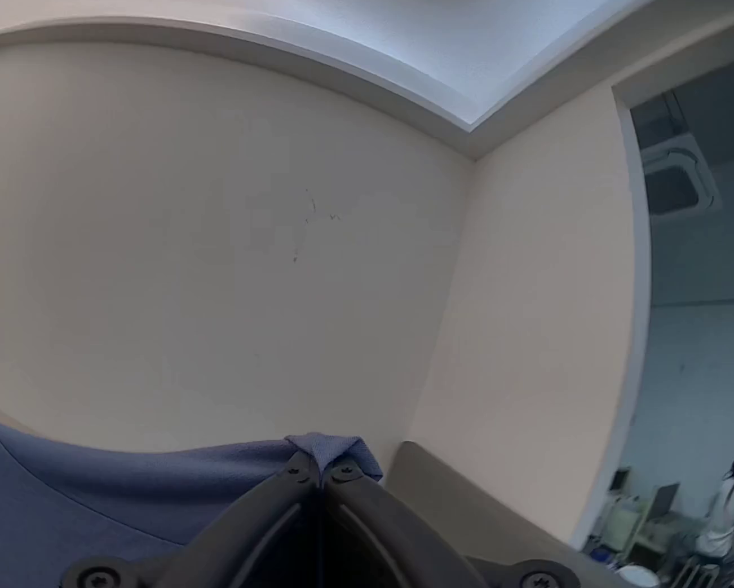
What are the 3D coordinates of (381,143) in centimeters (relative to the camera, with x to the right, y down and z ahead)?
(7.9, -66.7, 132.5)

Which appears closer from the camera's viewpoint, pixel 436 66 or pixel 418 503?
pixel 418 503

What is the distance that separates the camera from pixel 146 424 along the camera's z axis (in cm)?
91.1

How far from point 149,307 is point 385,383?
0.943 metres

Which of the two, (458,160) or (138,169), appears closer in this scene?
(138,169)

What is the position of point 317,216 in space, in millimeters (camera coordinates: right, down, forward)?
(-187, -300, 1198)

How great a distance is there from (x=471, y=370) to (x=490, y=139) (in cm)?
105.6

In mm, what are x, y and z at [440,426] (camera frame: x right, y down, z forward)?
(279, 479, 1097)

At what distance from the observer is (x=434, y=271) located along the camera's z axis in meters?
1.342

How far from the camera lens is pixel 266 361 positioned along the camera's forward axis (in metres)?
1.087

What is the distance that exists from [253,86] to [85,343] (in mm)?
1270

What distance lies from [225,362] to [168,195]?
0.672 m

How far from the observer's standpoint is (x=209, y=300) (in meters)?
1.039

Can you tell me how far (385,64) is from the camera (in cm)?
128.7

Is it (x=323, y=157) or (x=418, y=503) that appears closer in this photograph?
(x=418, y=503)

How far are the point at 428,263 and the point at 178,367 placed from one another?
1060mm

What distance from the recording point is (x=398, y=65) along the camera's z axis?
1.308 meters

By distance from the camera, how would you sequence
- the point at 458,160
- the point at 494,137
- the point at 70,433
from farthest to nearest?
the point at 458,160, the point at 494,137, the point at 70,433

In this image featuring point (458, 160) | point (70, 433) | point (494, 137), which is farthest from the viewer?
point (458, 160)

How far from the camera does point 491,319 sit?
3.521ft

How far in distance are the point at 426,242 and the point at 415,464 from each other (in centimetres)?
88.4

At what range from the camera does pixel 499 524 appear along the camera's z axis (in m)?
0.608

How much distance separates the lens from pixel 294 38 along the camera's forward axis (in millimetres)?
1127
